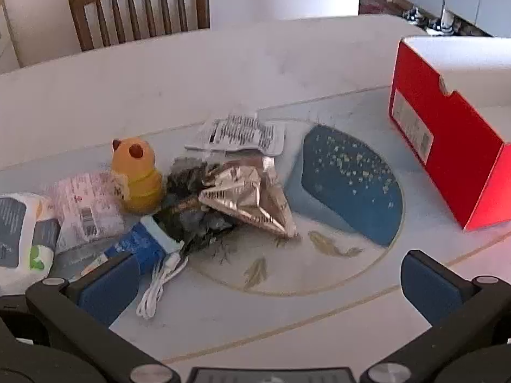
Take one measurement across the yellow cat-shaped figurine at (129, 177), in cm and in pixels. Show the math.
Real span ≈ 4.1 cm
Edge pixels: (114, 182), (157, 168)
Span in pixels = sqrt((157 - 114)^2 + (182 - 168)^2) = 45 px
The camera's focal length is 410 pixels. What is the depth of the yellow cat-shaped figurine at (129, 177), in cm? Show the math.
Distance from the camera = focal length * real span / span in pixels = 410 * 4.1 / 45 = 37.4 cm
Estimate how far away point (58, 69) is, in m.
0.63
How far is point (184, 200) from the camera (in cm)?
36.4
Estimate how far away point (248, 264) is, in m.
0.34
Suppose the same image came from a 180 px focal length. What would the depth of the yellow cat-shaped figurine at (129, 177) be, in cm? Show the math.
Distance from the camera = focal length * real span / span in pixels = 180 * 4.1 / 45 = 16.4 cm
